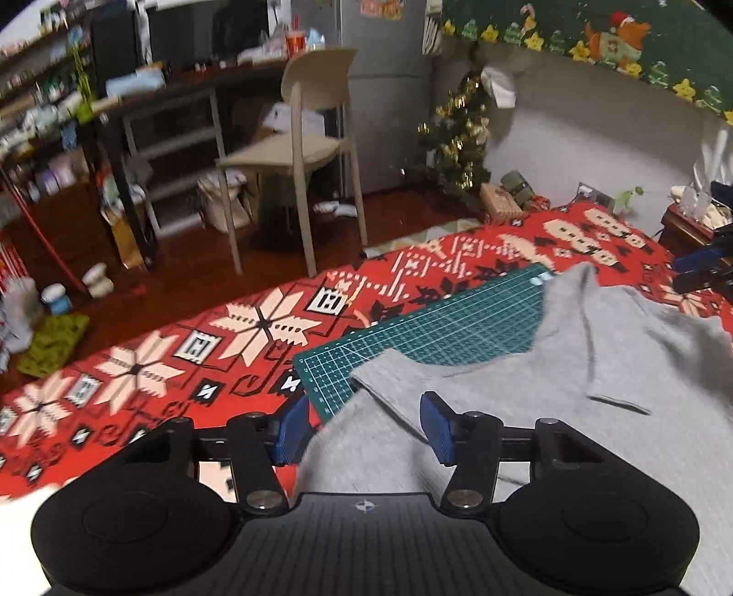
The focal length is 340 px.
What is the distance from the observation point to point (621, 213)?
963 mm

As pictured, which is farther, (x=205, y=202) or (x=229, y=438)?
(x=205, y=202)

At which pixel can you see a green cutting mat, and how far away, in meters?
(439, 330), 0.290 meters

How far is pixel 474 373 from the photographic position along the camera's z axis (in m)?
0.24

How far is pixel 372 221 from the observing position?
145.0 centimetres

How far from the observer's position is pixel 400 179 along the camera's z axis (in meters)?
1.64

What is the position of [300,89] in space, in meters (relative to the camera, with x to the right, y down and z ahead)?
(-0.162, -0.575, 0.697)

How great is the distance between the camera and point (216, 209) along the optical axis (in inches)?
53.52

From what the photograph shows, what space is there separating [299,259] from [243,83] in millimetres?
888

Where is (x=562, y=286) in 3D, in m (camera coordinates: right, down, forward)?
(0.190, -0.034, 0.292)

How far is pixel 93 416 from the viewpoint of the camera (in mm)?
215

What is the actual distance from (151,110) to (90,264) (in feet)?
2.40

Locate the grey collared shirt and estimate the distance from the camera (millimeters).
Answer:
(526, 412), 213 millimeters

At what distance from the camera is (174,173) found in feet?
4.39

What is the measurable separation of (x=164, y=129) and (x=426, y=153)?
1265 millimetres

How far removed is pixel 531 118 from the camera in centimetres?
111.6

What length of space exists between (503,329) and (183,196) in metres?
1.64

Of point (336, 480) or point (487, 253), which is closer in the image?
point (336, 480)
